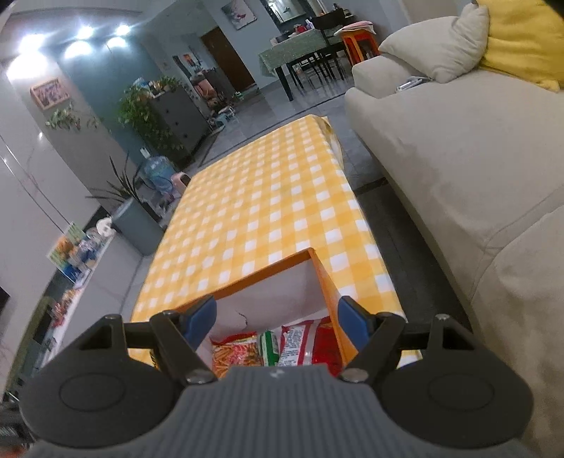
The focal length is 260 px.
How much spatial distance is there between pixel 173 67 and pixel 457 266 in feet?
17.42

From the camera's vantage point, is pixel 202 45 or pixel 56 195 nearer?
pixel 56 195

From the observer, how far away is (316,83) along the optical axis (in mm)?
3148

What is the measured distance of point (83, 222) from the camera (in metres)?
1.65

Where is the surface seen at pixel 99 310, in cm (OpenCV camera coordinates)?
(-110.9, 45.7, 132.5)

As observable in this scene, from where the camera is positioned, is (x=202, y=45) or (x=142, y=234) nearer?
(x=142, y=234)

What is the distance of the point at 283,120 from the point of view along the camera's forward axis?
2.53m

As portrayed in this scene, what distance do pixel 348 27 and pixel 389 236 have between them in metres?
2.15

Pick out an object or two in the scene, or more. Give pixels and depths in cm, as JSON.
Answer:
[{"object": "green-striped packet", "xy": [270, 347], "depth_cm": 31.2}, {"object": "beige sofa", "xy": [458, 169], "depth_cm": 40.3}]

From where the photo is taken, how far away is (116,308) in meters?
1.46

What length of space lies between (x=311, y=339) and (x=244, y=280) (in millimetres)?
102

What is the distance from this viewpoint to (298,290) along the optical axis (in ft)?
1.00

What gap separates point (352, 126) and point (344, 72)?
2.52m

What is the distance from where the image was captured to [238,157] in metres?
0.96

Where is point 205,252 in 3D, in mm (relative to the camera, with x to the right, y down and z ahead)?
(-168, 35, 598)

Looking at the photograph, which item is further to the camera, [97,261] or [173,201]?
[173,201]

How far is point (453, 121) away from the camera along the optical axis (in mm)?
477

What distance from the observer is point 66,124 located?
163.2 cm
